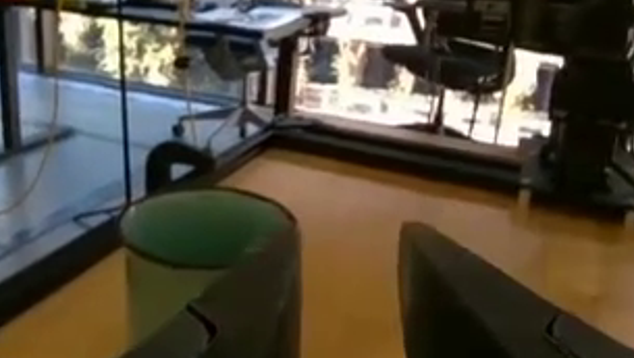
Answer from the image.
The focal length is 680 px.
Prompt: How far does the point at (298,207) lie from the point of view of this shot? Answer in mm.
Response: about 694 millimeters

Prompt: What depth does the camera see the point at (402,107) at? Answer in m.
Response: about 3.31 meters

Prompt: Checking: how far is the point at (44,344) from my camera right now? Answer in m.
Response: about 0.44 meters

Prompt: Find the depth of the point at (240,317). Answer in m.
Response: about 0.07 meters

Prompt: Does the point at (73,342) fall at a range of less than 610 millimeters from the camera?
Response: yes

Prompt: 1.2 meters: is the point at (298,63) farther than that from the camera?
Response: yes

